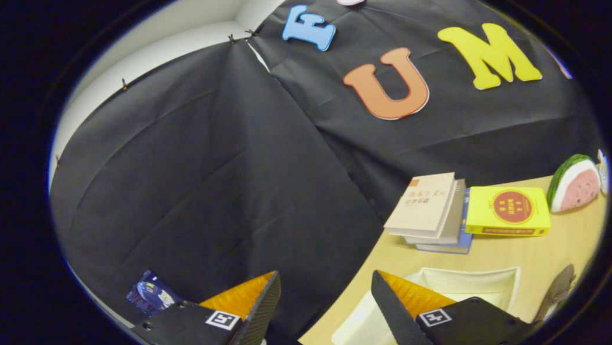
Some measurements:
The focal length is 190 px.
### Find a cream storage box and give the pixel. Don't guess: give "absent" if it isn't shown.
(466,283)

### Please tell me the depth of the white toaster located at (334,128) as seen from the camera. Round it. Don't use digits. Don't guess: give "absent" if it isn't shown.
absent

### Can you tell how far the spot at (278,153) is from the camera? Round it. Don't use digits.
ninety-one centimetres

